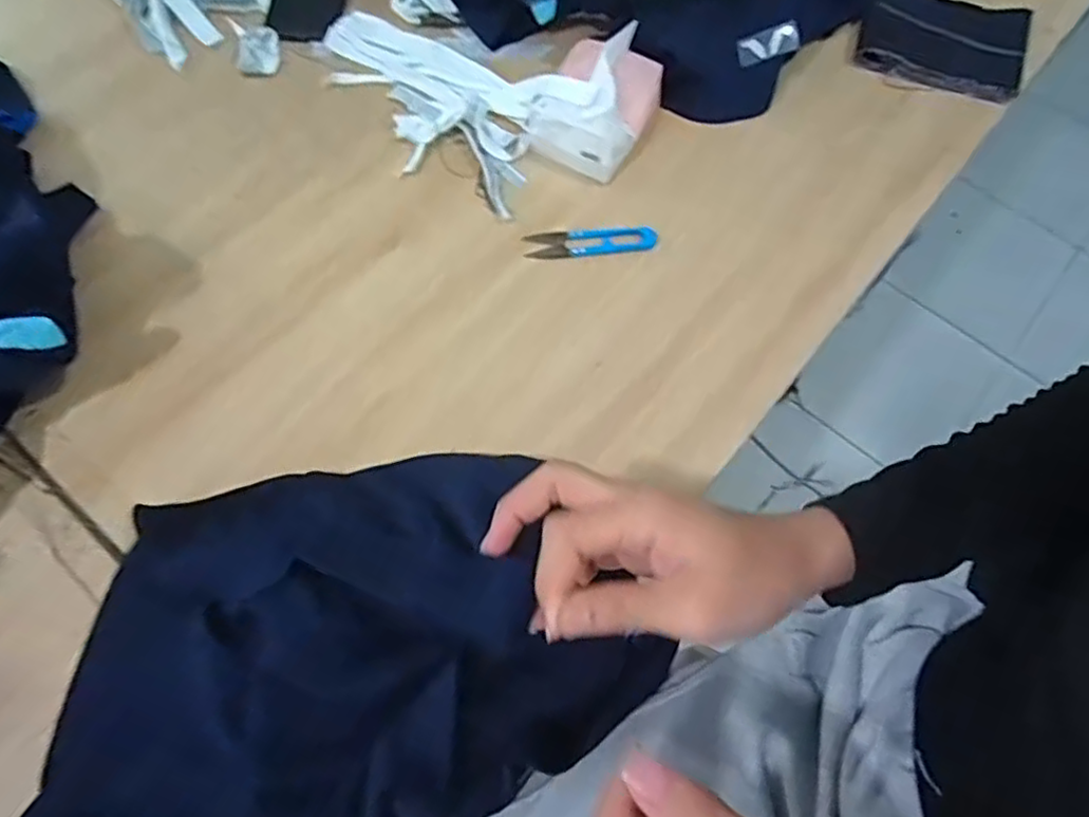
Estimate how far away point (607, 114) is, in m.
0.639
